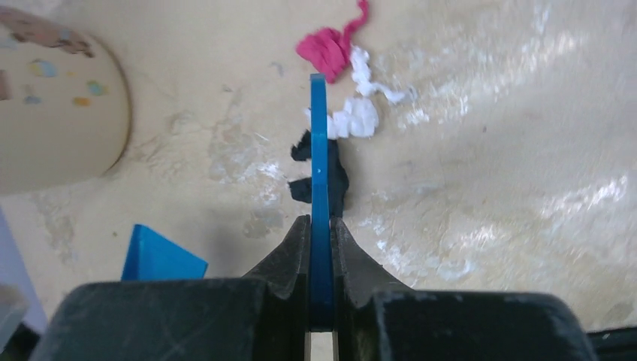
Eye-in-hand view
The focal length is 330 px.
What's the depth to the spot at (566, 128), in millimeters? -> About 259 mm from the camera.
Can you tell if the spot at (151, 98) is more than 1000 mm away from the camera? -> No
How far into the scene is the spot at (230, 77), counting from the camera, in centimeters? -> It's roughly 36.8 cm from the lens.
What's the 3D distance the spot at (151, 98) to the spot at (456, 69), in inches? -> My estimate is 14.3 in.
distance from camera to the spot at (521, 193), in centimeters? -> Maybe 27.8 cm.
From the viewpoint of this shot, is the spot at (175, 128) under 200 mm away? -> No
